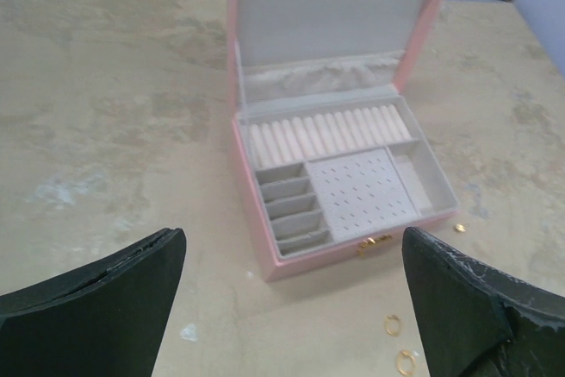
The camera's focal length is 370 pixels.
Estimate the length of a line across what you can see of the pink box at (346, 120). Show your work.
Actual span ≈ 23.2 cm
Edges: (231, 122), (415, 120)
Span in the image = √((415 - 231)² + (122 - 120)²) = 184 px
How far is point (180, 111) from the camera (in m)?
0.492
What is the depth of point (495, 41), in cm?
74.8
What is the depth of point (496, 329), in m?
0.075
